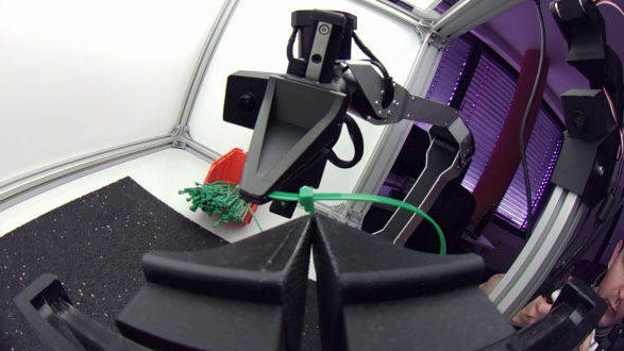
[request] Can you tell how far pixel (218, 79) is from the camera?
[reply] 78.8 centimeters
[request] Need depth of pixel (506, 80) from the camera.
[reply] 197.9 centimeters
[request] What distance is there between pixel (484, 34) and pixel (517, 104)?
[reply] 79.5 centimeters
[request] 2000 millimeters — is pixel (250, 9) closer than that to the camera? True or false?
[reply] true
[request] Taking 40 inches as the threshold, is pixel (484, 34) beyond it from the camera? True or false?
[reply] true
